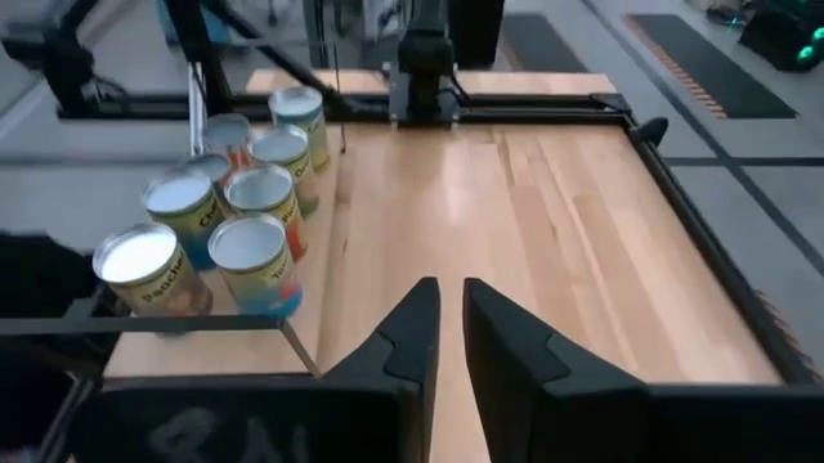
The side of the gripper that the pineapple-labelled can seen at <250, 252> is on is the left.
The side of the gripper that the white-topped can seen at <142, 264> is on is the left.
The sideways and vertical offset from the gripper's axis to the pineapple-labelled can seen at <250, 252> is 15.4 cm left and 9.2 cm down.
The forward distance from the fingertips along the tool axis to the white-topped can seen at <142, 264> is 23.0 cm.
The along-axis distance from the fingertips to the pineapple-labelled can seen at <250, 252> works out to 24.3 cm.
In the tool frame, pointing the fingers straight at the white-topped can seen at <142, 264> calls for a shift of 24.5 cm left and 9.7 cm down.
